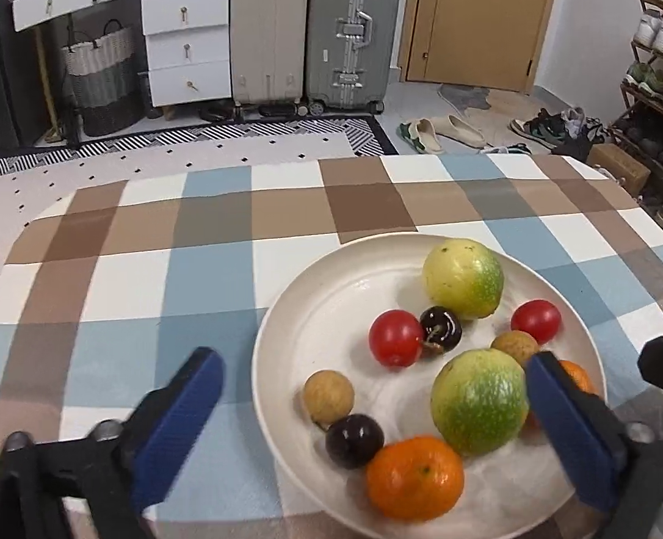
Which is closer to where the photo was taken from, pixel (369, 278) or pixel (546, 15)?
pixel (369, 278)
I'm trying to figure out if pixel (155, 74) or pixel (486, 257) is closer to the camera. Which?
pixel (486, 257)
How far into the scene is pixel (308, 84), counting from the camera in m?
1.54 m
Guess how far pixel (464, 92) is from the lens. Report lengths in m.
2.15 m
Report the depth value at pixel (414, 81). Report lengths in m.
2.22 m
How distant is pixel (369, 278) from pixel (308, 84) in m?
1.54 m
